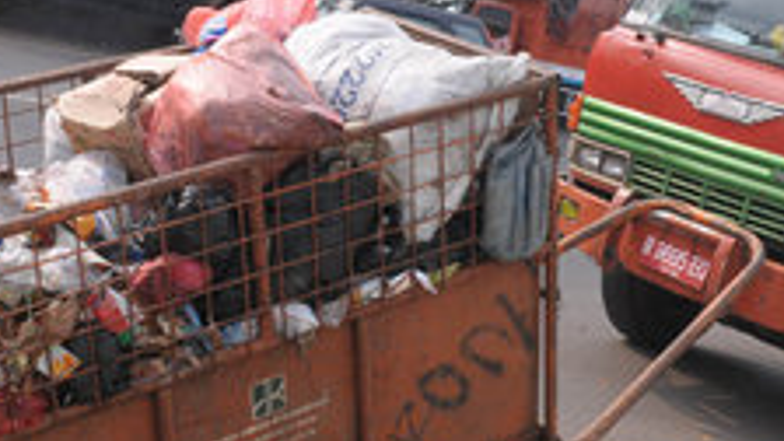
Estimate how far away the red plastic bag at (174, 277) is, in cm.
276.8
